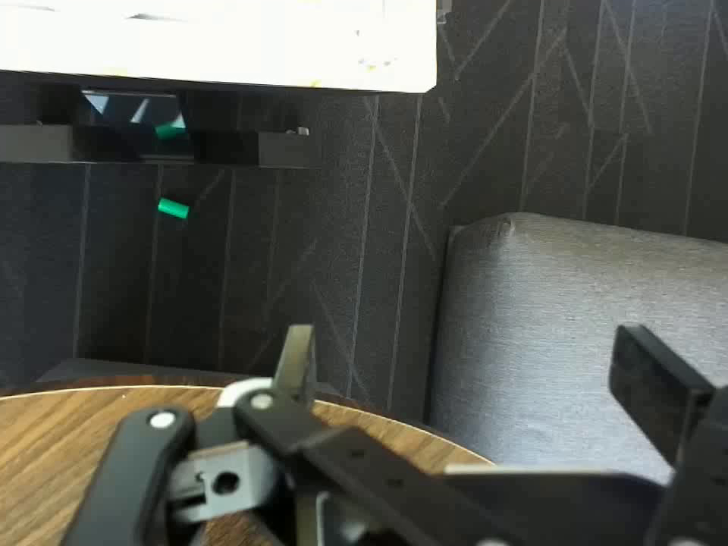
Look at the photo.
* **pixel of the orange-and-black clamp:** Not in view
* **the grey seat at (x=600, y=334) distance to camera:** 108.0 cm
